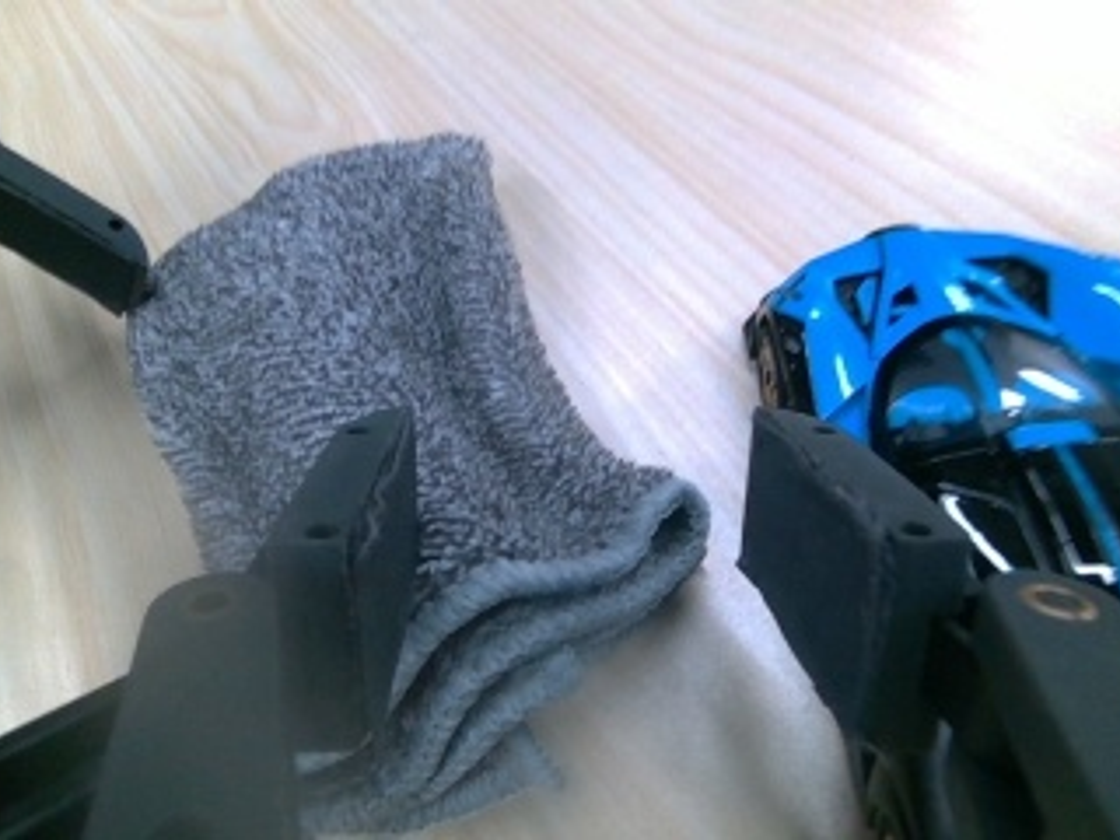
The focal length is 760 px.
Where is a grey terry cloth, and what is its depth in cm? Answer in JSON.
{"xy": [334, 309], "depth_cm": 15.3}
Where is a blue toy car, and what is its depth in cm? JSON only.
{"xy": [974, 344], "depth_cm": 13.4}
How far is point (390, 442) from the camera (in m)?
0.090
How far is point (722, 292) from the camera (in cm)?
18.0
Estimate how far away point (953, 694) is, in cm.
6.9
